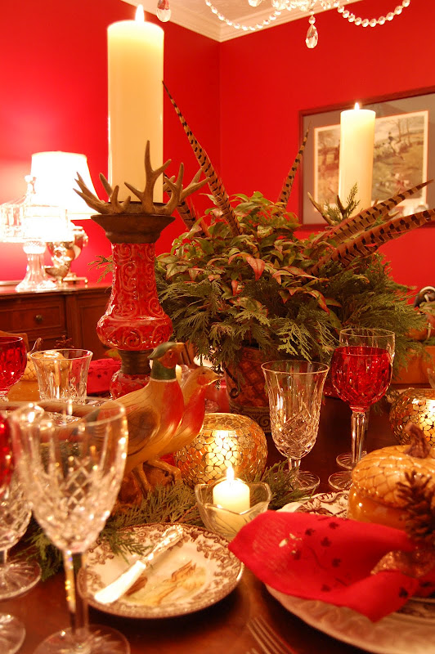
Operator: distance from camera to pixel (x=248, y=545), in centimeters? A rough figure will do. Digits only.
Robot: 84
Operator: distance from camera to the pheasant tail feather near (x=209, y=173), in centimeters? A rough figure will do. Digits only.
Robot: 121
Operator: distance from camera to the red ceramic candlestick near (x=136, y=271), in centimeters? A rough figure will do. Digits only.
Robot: 111
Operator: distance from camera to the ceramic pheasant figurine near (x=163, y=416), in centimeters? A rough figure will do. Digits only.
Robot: 95
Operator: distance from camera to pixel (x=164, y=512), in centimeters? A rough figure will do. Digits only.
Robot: 96
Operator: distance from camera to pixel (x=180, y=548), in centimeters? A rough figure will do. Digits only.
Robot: 89
